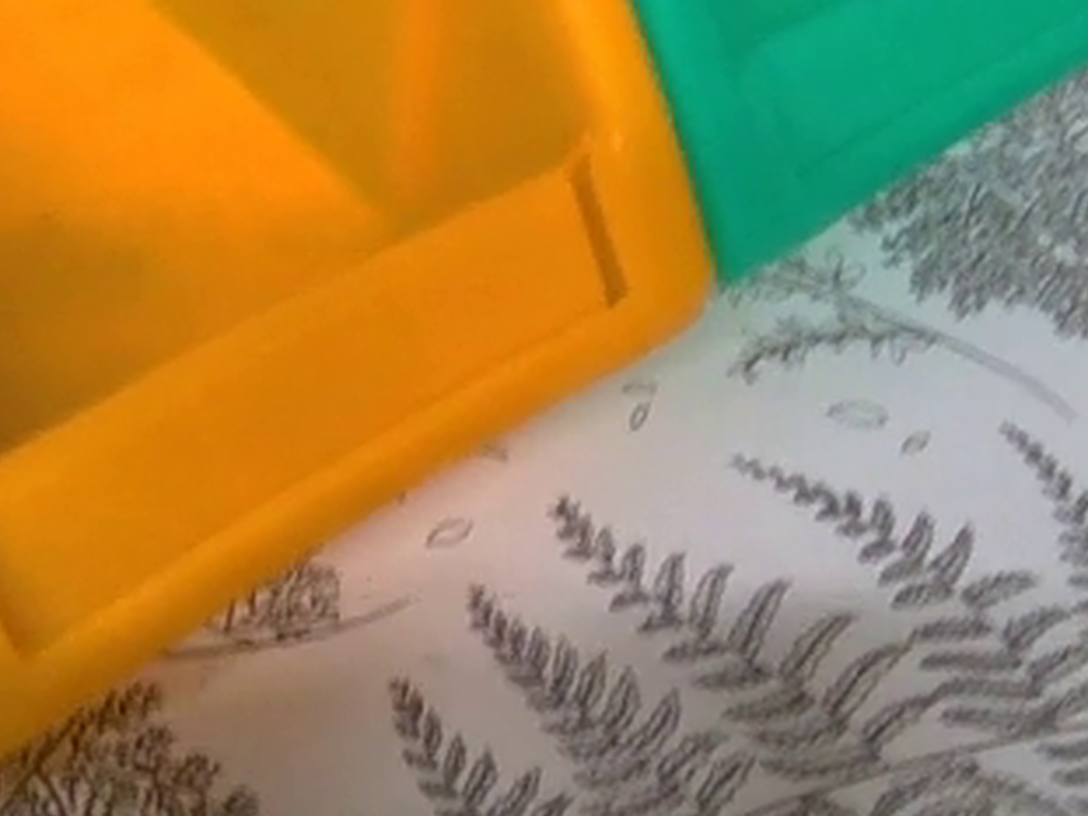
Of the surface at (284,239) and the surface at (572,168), the surface at (572,168) is higher.
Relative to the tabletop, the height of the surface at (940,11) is 4cm.
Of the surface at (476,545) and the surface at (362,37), the surface at (362,37) is higher.
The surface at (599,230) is 4cm above the tabletop.
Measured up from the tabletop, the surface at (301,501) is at 3cm.
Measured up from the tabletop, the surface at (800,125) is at 4cm.
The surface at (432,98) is 3cm above the tabletop.
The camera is 17cm above the tabletop.
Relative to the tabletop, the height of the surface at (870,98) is 4cm.
